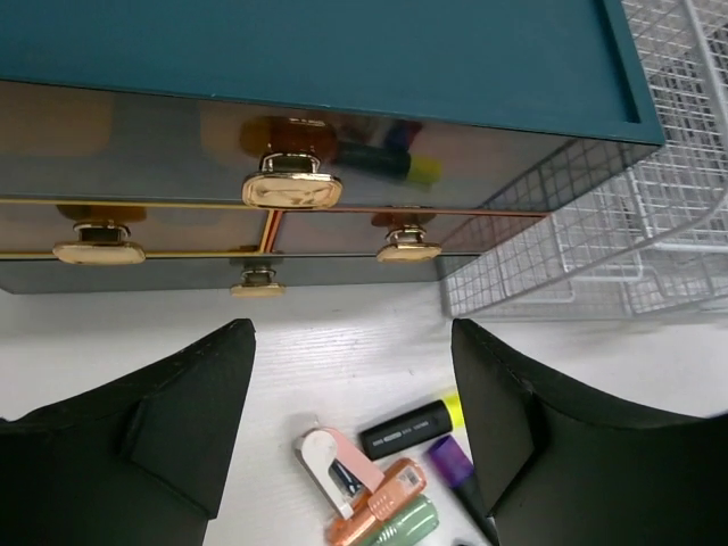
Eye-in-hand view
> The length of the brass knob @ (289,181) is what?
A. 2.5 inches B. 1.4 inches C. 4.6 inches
B. 1.4 inches
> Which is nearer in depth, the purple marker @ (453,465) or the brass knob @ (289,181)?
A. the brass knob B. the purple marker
A. the brass knob
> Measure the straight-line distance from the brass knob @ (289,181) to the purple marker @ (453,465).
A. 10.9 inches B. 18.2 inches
A. 10.9 inches
